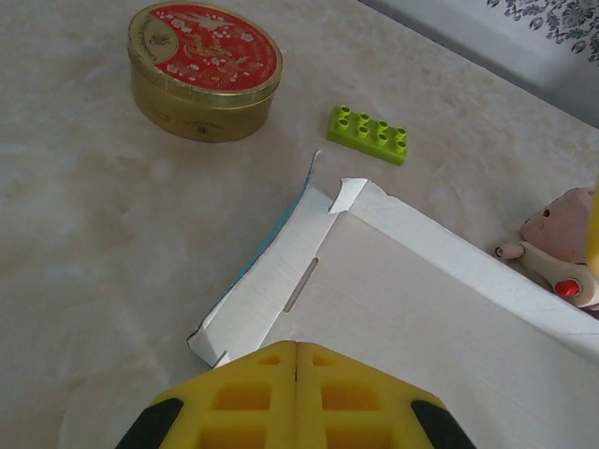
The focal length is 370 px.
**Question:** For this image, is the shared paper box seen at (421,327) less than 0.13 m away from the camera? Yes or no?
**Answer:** No

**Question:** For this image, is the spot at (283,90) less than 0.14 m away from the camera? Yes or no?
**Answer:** No

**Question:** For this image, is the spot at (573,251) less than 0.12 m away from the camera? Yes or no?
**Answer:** No

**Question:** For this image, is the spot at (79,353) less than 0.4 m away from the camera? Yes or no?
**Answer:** Yes

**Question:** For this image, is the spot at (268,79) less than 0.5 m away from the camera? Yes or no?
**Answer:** Yes

